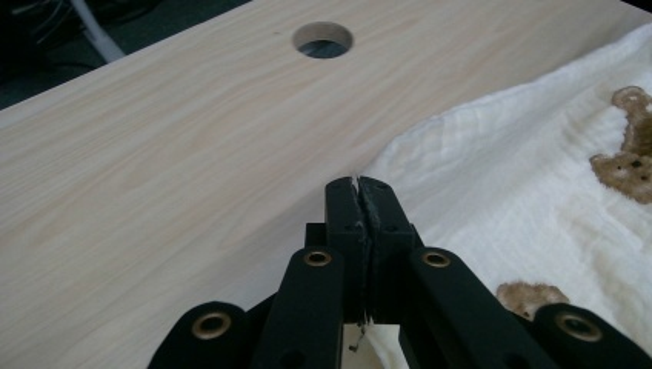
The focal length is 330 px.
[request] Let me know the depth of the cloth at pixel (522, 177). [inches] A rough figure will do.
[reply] 8 inches
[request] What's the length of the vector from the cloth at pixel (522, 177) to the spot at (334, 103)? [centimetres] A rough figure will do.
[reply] 13 centimetres
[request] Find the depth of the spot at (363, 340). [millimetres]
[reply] 147 millimetres
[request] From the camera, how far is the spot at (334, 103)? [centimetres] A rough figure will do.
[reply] 23 centimetres
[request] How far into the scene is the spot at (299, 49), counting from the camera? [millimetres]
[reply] 271 millimetres
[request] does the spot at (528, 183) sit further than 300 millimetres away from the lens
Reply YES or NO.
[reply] NO
